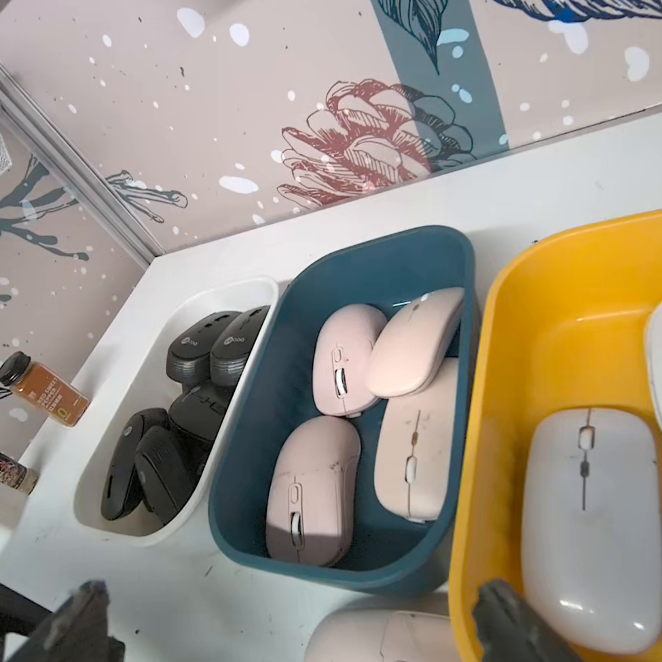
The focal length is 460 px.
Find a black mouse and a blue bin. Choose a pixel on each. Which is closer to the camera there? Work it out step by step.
Black mouse: at (190, 349), depth: about 43.8 cm
Blue bin: at (389, 269), depth: about 38.3 cm
Depths: 38.3 < 43.8
Answer: blue bin
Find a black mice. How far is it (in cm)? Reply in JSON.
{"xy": [122, 495], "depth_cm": 37.8}
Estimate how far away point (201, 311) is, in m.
0.490
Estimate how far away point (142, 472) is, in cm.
35.4
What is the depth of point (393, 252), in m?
0.369
